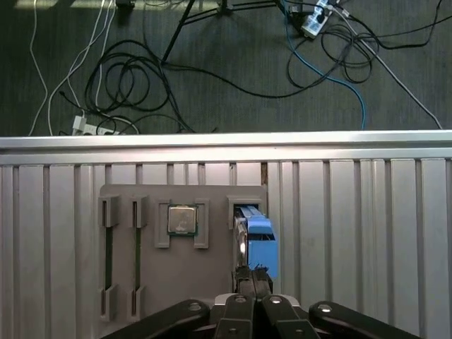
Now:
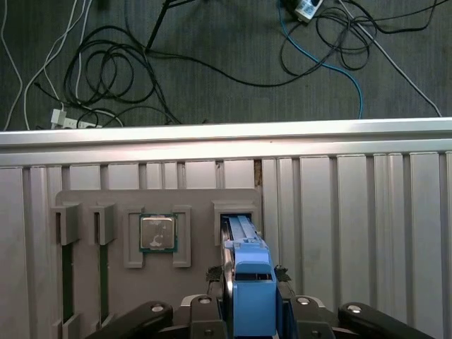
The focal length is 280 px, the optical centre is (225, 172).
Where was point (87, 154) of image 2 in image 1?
[126, 155]
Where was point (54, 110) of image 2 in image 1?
[76, 117]
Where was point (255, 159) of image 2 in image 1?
[262, 162]
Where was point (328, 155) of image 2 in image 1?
[322, 160]
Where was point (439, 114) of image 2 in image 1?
[438, 126]
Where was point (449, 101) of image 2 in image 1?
[449, 113]
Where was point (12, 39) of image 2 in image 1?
[40, 51]
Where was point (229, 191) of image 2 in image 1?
[240, 187]
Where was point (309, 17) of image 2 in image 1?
[315, 33]
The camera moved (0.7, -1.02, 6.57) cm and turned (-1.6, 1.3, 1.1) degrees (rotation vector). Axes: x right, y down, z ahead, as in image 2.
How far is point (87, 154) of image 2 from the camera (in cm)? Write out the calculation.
Same point in image 1: (126, 155)
Lens distortion: small
Without the rotation = (126, 155) rotated by (1.6, -1.3, -1.1) degrees = (118, 149)
Disparity in x = 118 - 87 = 31 px
Pixels from centre = 118 - 225 = -107 px
Depth = (focal length * move right - pixels from centre * move ahead) / disparity = (280 * 0.7 - (-107) * 6.57) / 31 = (196 - (-702.99)) / 31 = 898.99 / 31 = 29.0 cm
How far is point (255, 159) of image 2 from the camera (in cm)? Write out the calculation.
Same point in image 1: (262, 162)
Lens distortion: small
Without the rotation = (262, 162) rotated by (1.6, -1.3, -1.1) degrees = (255, 154)
Disparity in y = 154 - 159 = -5 px, too small to triangulate
Depth: about 29.4 cm
